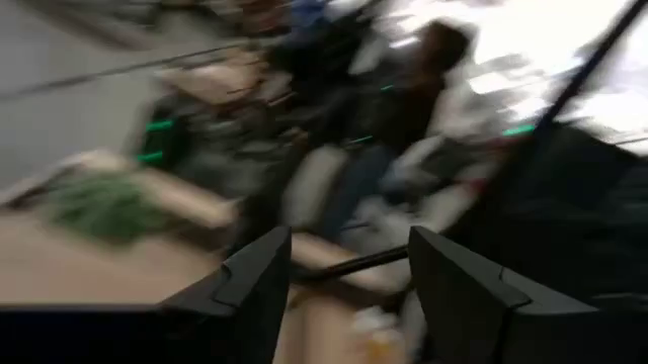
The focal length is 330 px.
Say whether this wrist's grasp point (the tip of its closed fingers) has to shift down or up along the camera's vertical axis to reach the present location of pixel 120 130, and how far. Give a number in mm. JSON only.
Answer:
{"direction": "up", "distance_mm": 412}

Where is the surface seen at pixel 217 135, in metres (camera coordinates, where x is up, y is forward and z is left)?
(0.370, 2.488, 0.827)

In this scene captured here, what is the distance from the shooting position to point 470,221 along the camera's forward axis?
0.640 metres

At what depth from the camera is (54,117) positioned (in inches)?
83.44

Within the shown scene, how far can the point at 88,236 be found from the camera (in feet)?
1.430

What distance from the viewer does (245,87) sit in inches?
68.96

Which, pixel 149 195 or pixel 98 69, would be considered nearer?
pixel 149 195

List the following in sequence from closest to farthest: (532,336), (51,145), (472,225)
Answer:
(532,336), (472,225), (51,145)

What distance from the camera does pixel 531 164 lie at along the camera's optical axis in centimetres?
58.6

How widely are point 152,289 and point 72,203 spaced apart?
0.171 metres

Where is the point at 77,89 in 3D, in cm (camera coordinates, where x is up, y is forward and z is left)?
(74.3, 253.0, 193.9)

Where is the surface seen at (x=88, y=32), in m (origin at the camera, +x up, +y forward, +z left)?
(1.665, 3.553, 2.601)

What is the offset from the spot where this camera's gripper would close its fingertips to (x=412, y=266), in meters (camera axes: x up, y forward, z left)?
(-0.006, -0.008, -0.017)

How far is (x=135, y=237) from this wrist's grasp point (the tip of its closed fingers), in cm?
47.7

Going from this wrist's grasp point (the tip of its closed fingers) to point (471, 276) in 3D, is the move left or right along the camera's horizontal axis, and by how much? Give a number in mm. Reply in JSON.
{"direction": "right", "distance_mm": 21}

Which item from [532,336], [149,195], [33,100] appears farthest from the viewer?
[33,100]

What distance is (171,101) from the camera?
155.2 cm

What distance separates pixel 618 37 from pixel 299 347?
0.714 metres

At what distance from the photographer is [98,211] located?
43.9 centimetres

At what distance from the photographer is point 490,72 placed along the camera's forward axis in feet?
12.233

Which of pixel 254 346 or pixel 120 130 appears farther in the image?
pixel 120 130

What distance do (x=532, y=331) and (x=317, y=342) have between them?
0.593 m

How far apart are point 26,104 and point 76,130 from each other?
1.111ft

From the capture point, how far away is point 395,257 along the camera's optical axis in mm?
679

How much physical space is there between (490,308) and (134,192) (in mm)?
524

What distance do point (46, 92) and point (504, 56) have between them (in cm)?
429.9
